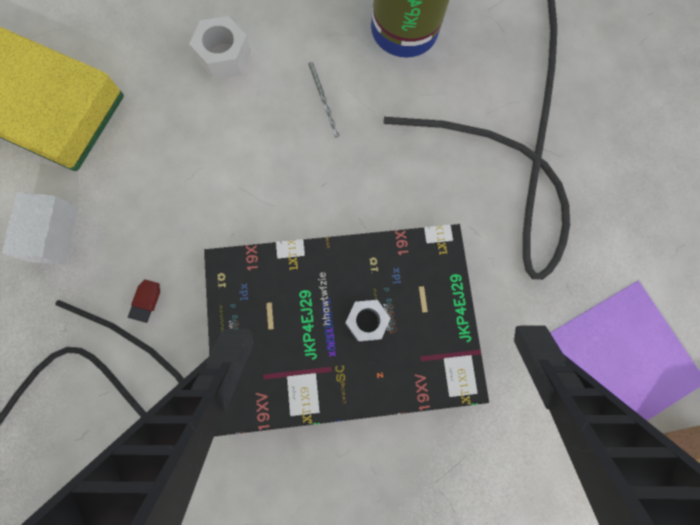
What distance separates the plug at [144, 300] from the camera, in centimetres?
32.4 cm.
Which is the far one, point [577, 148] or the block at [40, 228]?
Point [577, 148].
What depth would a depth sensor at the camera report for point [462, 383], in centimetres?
30.8 cm.
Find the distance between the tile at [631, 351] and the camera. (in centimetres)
33.5 cm.
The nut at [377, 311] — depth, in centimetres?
30.2 cm.
